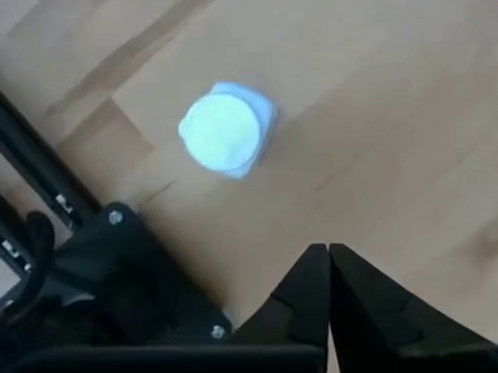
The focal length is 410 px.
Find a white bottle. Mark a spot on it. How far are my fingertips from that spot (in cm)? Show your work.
Where the fingertips would meet: at (324, 265), depth ≈ 11.0 cm
White bottle: at (227, 124), depth ≈ 20.5 cm
Forward = object depth − fingertip depth = 20.5 − 11.0 = 9.5 cm
Right of the fingertips ≈ -3.9 cm
Down from the fingertips ≈ -5.4 cm
Straight-line distance = √(forward² + right² + down²) = √(9.5² + (-3.9)² + (-5.4)²) = 11.6 cm
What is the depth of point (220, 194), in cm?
30.0
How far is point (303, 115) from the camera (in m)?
0.286
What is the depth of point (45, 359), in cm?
3.5
